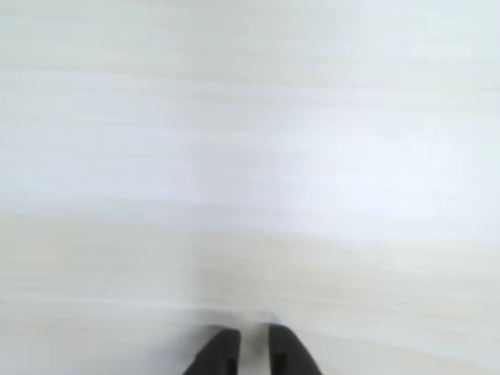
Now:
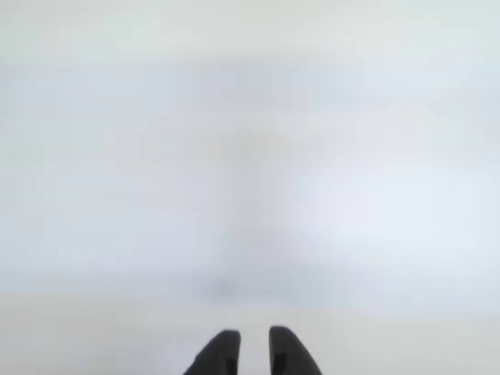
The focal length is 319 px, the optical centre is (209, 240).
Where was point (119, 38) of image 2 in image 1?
out of view
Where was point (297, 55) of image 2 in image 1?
out of view
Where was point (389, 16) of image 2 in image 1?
out of view
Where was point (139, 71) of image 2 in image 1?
out of view
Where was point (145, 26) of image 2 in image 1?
out of view
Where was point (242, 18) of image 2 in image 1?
out of view
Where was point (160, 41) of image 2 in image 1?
out of view
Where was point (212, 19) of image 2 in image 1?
out of view
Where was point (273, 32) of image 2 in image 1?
out of view
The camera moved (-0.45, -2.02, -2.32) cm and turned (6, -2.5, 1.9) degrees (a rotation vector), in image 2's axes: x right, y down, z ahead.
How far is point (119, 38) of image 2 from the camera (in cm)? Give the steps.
In image 1: out of view, so can't triangulate
Depth by eye: about 16.6 cm
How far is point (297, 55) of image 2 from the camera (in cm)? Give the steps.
In image 1: out of view, so can't triangulate
Depth by eye: about 15.5 cm
